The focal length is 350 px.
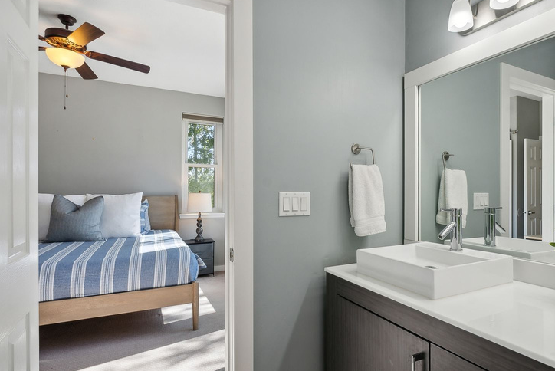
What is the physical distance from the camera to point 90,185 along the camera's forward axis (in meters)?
4.65

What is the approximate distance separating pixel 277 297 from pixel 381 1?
5.21ft

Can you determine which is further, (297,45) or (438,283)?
(297,45)

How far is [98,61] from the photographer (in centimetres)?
406

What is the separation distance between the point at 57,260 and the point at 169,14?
206 centimetres

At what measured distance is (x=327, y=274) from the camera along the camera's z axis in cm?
160

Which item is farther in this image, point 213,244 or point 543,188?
point 213,244

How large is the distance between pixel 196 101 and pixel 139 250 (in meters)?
2.60

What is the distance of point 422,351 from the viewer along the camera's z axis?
1010 millimetres

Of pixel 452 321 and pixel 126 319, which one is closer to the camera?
pixel 452 321

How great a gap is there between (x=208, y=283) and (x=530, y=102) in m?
3.99

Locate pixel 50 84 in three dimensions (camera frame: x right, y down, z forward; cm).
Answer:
(-262, -117, 451)

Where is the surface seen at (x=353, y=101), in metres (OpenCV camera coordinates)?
(0.39, -0.42, 1.75)

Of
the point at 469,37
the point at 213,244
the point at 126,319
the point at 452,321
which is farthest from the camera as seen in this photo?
the point at 213,244

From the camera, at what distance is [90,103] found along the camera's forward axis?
184 inches

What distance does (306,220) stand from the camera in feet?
5.38

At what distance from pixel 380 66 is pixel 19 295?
1749 millimetres

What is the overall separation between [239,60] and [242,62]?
0.04 feet

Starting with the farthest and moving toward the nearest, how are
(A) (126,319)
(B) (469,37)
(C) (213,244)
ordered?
(C) (213,244) → (A) (126,319) → (B) (469,37)

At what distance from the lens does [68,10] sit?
291 centimetres

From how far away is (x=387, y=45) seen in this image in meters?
1.84

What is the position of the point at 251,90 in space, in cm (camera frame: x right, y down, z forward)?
(-10, -40, 153)

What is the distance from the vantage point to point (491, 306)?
0.99 metres
